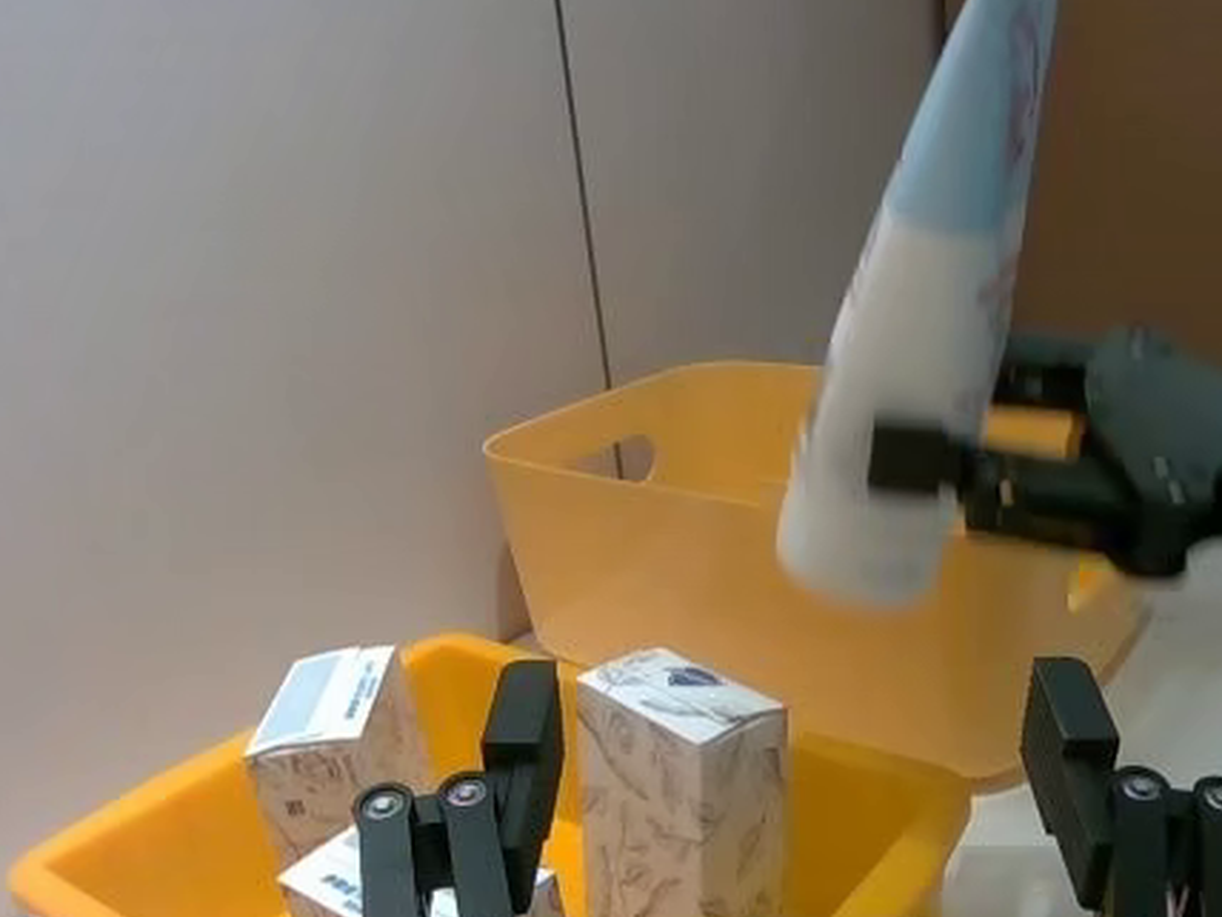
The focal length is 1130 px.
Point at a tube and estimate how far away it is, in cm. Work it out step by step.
Location: (920, 324)
Endpoints: (868, 233), (1010, 274)
Apparent size = sqrt((1010 - 868)^2 + (274 - 233)^2) = 148 px
True size: about 3.5 cm
Distance from the camera = focal length * true size / apparent size = 1130 * 3.5 / 148 = 26.7 cm
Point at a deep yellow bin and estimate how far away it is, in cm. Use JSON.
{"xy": [161, 892], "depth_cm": 36.6}
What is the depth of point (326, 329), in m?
0.500
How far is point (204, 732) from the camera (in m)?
0.474
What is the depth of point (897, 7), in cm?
89.8
